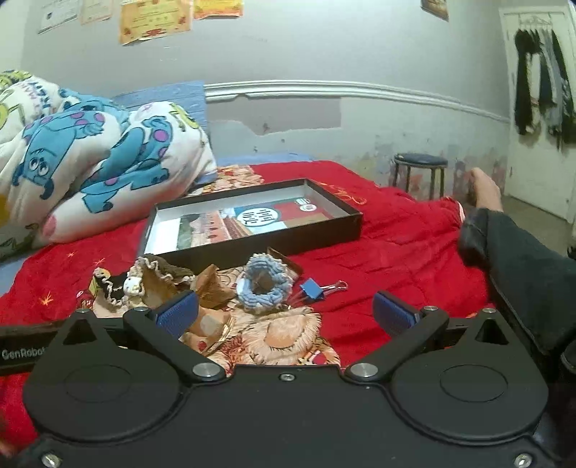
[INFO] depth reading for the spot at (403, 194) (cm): 62.5
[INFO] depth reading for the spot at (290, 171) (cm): 79.7
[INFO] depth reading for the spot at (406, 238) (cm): 38.2
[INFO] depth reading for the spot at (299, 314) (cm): 25.2
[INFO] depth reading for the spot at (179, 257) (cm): 31.5
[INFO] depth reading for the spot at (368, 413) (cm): 4.2
